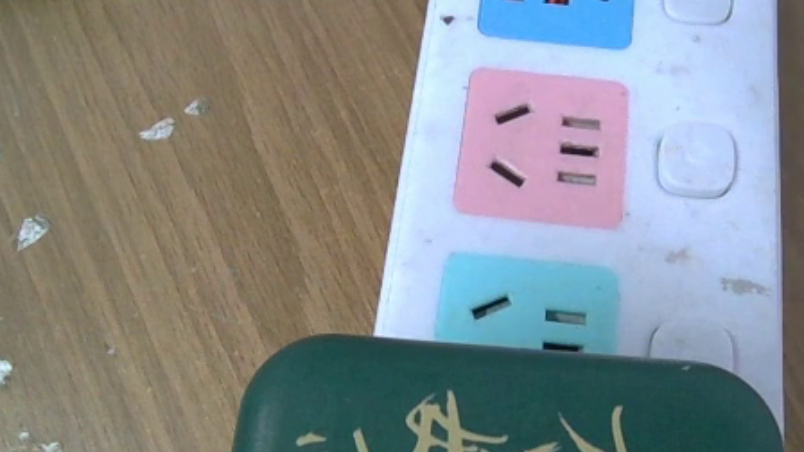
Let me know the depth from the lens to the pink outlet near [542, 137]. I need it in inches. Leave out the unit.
5.7
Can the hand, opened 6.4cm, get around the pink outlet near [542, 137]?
yep
